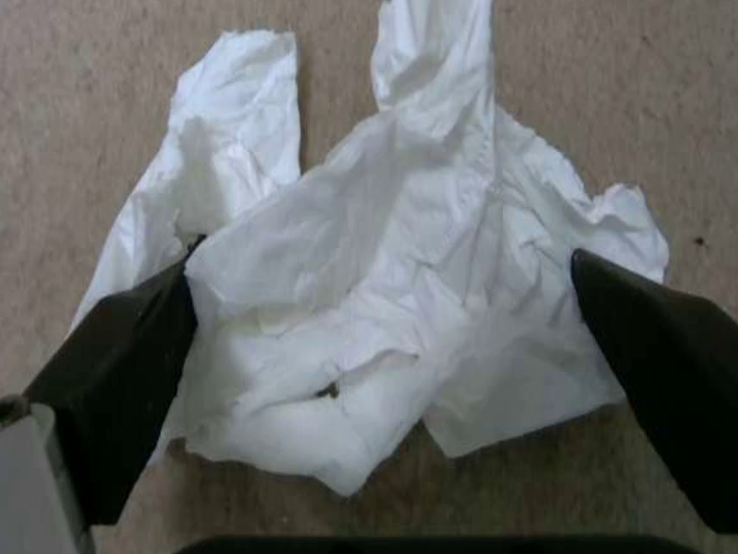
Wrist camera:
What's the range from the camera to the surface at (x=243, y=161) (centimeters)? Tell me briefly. The surface at (x=243, y=161) is at a depth of 12.6 centimeters.
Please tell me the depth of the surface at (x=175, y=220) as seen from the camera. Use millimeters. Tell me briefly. Measured from the camera, the surface at (x=175, y=220) is 117 millimeters away.
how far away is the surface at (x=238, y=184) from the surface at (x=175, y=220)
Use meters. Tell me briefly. The distance from the surface at (x=175, y=220) to the surface at (x=238, y=184) is 0.020 meters.
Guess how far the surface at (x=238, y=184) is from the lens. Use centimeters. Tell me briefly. Relative to the camera, the surface at (x=238, y=184) sits at a depth of 12.5 centimeters.
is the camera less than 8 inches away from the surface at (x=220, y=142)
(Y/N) Y
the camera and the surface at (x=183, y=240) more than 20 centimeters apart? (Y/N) N
